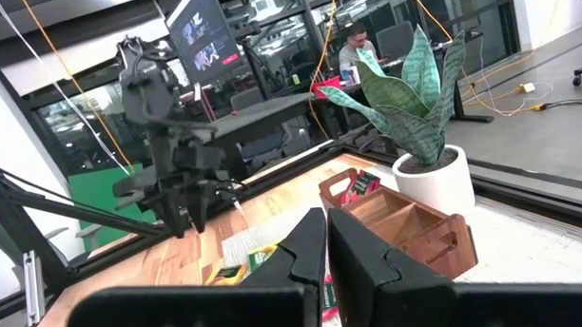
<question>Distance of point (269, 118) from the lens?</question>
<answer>approximately 43.1 inches</answer>
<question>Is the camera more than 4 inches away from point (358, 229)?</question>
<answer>no</answer>
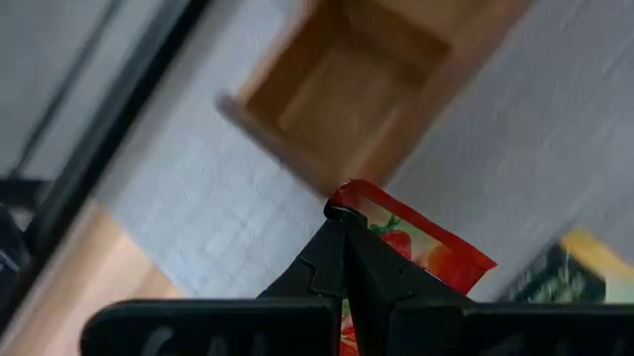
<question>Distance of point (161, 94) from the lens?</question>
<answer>approximately 9.0 inches</answer>
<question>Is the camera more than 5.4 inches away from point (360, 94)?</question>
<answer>yes</answer>
